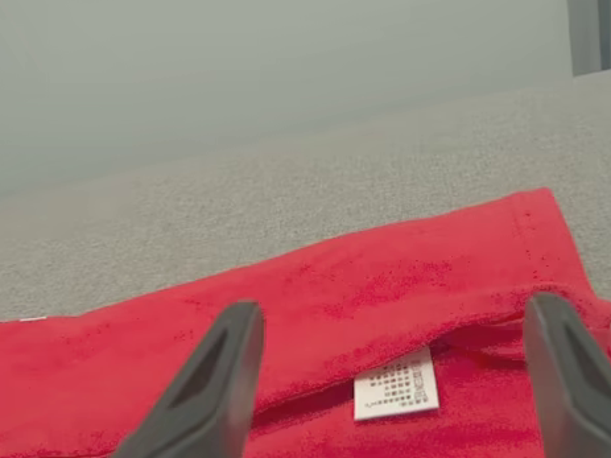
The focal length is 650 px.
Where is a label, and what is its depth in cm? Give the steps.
Pixel: (397, 386)
Opposite edges: (353, 392), (434, 378)
Size in the image = sqrt((434 - 353)^2 + (392 - 378)^2) = 82 px
True size: about 2.5 cm
Depth = focal length * true size / size in the image = 650 * 2.5 / 82 = 19.8 cm
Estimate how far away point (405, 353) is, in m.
0.202
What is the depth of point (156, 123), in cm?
74.0
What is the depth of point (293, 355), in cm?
21.6
